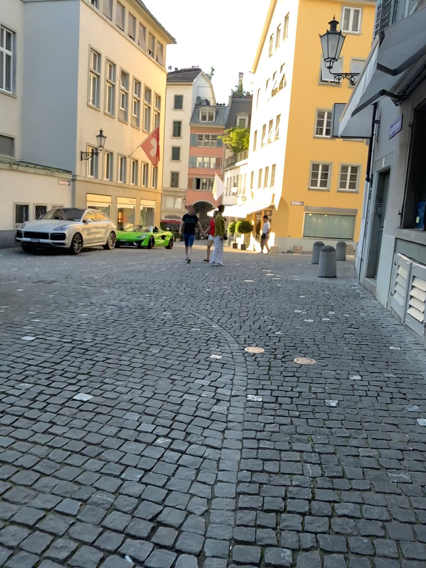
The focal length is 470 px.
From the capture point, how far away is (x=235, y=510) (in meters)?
2.04

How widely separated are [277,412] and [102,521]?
144cm

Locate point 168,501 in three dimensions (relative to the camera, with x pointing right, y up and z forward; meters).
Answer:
(-0.19, -0.98, 2.08)

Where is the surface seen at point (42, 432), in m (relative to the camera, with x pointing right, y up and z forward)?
(-0.92, -0.84, 2.57)

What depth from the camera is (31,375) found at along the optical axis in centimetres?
338

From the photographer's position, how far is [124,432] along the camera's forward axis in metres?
2.66

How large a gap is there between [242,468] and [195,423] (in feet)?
1.75

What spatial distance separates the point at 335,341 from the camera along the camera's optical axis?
4715 millimetres

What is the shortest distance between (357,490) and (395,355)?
234cm

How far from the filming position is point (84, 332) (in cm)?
461

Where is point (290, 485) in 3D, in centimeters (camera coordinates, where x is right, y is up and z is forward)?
(37, -98, 224)

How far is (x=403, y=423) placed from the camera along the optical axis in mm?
2889

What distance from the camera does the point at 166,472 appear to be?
7.55ft

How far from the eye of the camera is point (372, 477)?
2.31m

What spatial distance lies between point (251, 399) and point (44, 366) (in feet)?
5.17

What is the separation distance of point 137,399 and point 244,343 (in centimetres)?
169

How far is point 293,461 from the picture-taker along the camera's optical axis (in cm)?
246
